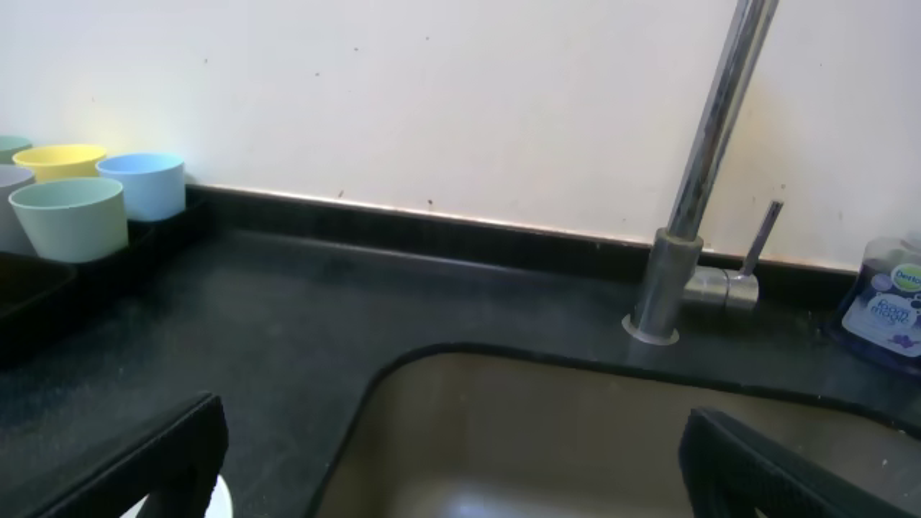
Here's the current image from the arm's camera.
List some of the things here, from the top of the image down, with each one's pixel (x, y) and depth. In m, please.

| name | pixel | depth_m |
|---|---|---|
| plastic cup | [51, 163] | 0.453 |
| plastic cup | [153, 183] | 0.453 |
| plastic cup | [74, 220] | 0.369 |
| metal faucet | [672, 276] | 0.380 |
| black tray | [42, 301] | 0.331 |
| purple soap bottle | [879, 318] | 0.400 |
| sink basin | [452, 435] | 0.309 |

